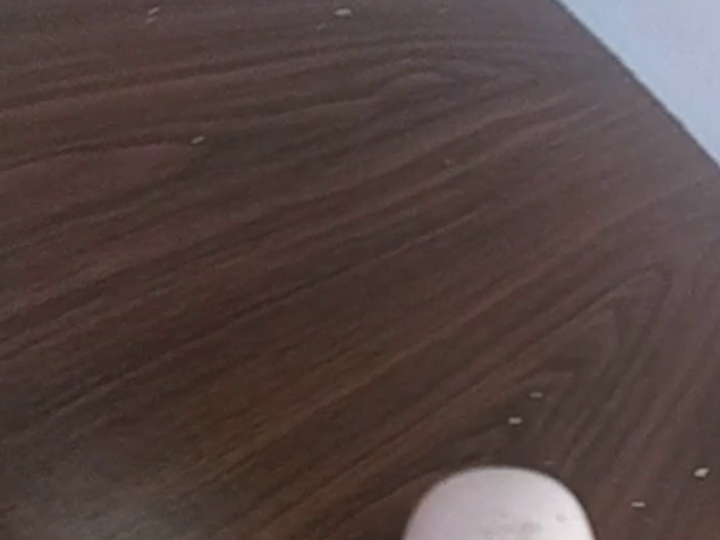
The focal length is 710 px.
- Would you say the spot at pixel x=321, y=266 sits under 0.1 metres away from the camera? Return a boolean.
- false
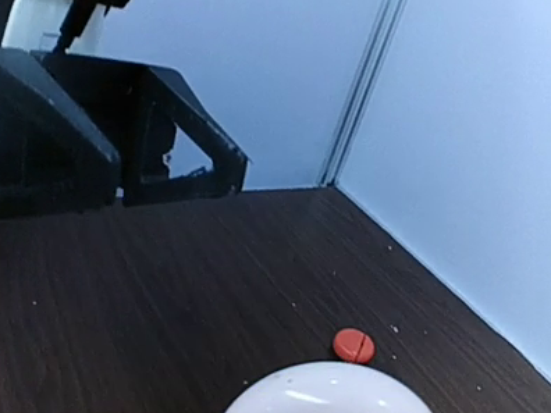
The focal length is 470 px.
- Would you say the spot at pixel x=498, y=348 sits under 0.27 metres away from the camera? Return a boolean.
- false
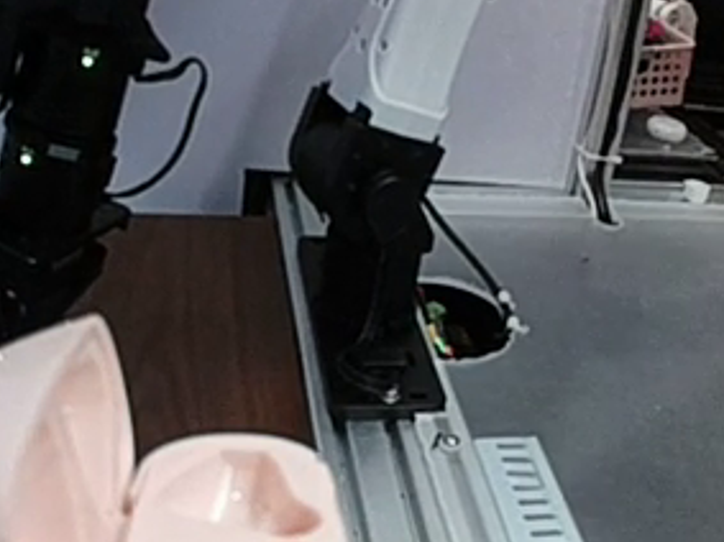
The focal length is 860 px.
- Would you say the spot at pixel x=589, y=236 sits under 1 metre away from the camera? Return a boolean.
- true
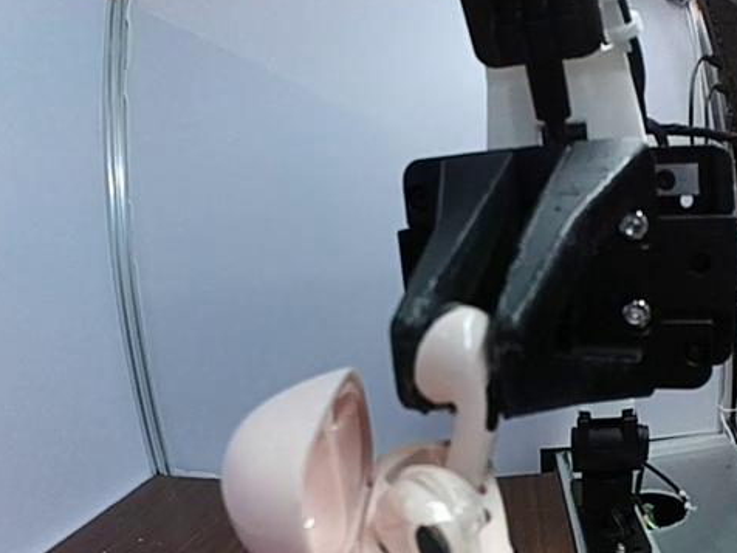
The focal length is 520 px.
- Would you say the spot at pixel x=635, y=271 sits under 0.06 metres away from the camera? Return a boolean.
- false
